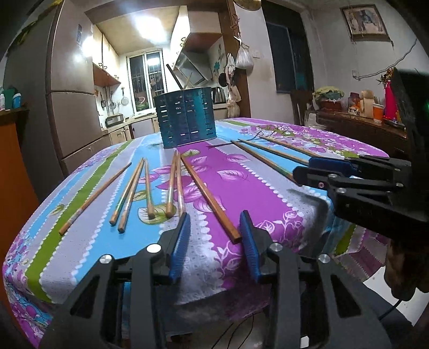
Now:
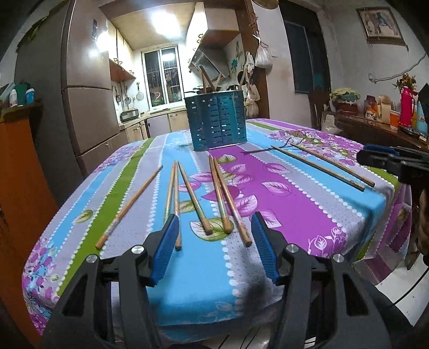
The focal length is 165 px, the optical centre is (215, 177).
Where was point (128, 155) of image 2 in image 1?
[105, 156]
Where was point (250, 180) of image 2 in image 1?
[206, 169]
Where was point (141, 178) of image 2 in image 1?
[109, 175]
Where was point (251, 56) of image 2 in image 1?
[232, 57]
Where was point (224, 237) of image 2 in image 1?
[163, 221]
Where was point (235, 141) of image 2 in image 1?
[204, 137]
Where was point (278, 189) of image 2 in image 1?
[232, 176]
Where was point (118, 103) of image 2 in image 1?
[104, 109]
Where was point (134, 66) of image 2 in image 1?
[119, 70]
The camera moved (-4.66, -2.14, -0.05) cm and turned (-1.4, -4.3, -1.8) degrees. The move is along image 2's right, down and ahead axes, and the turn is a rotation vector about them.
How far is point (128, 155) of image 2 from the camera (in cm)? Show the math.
In image 1: (105, 156)
Lens distortion: too large to triangulate
Depth by eye ≈ 51.1 cm
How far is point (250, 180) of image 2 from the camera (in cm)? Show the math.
In image 1: (206, 169)
Lens distortion: small
With the camera's turn undone = (206, 169) rotated by (1.4, 4.3, 1.8) degrees = (219, 165)
Disparity in x = 219 - 250 = -31 px
Pixels from centre = 219 - 215 = 4 px
Depth = (focal length · move right - pixels from centre · move ahead) / disparity = (165 · (-4.66) - 4 · (-0.05)) / (-31) = (-768.9 - (-0.2)) / (-31) = -768.7 / (-31) = 24.8 cm
